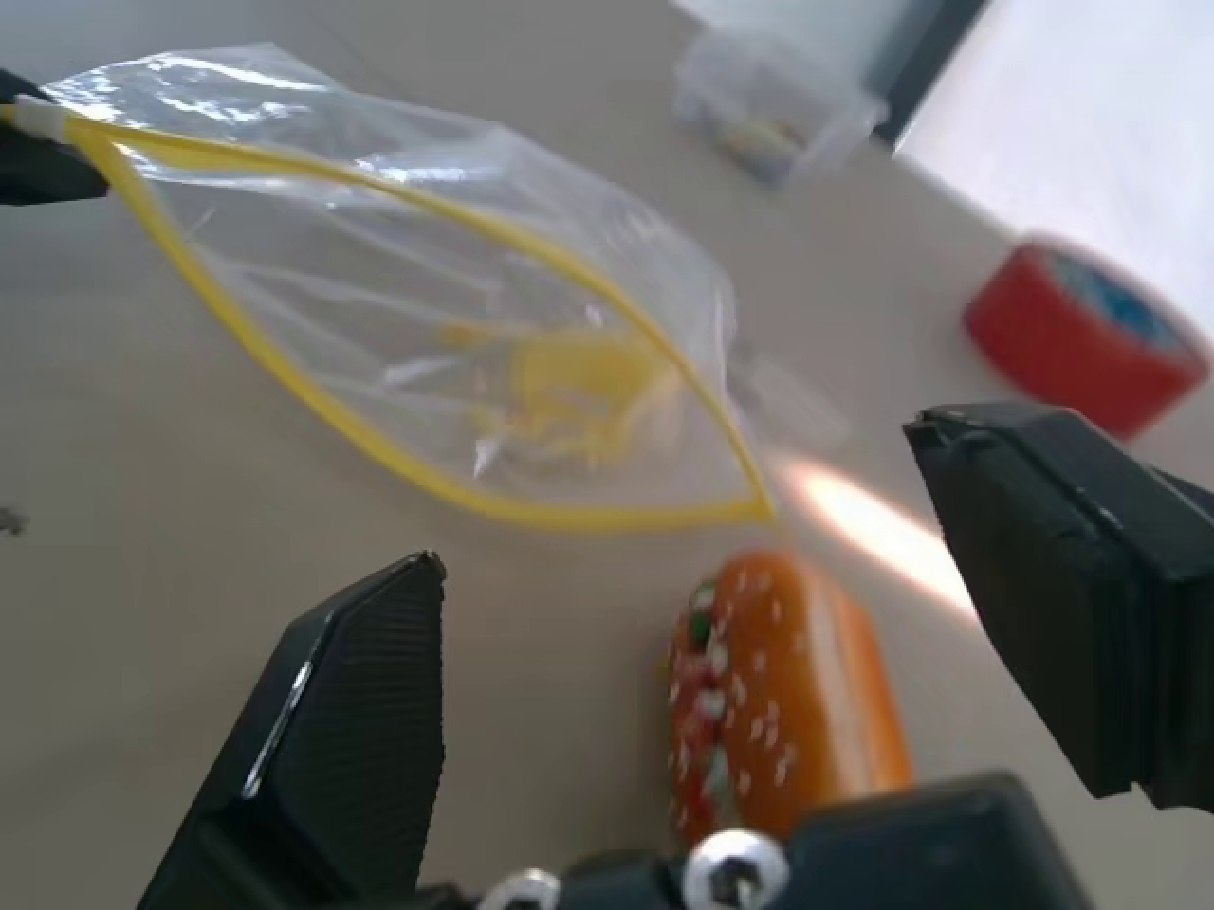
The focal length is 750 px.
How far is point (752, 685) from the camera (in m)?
0.163
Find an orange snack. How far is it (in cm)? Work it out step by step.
Location: (788, 692)
Opposite edges: (668, 702), (890, 687)
Span in pixels = sqrt((890 - 668)^2 + (702 - 687)^2) = 223 px
Actual span: about 5.0 cm
Depth = focal length * actual span / span in pixels = 750 * 5.0 / 223 = 16.8 cm
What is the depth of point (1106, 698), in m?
0.065
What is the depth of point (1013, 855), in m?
0.045
